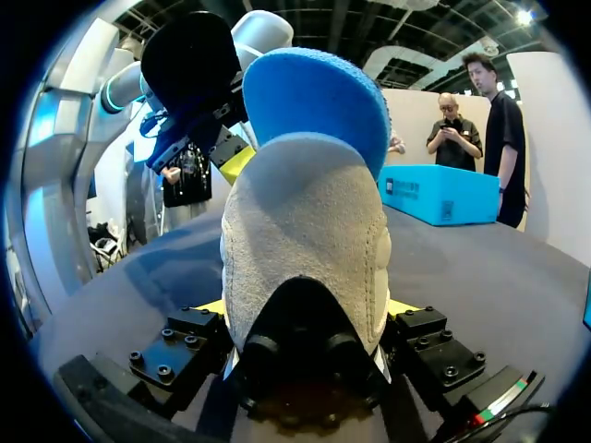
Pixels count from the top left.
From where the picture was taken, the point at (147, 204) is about 177.9 cm away.
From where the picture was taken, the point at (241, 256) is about 6.5 cm away.
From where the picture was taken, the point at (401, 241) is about 30.9 cm away.
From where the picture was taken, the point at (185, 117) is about 10.1 cm away.
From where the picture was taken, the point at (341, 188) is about 6.4 cm away.
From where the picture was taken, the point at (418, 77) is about 310.5 cm away.
